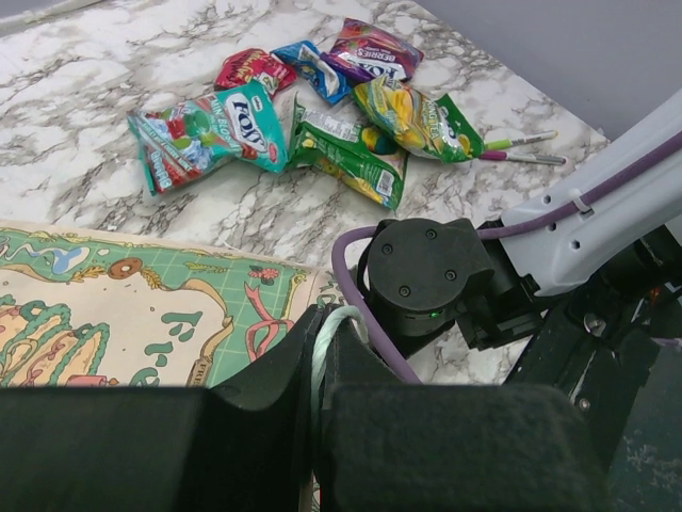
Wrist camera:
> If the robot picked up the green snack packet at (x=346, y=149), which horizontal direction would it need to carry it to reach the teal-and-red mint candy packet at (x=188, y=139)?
left
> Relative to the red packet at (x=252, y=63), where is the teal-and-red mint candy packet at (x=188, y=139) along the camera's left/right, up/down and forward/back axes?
left: 45 mm / down: 123 mm / back: 94 mm
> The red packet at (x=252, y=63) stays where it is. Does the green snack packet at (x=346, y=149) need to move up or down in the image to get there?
up
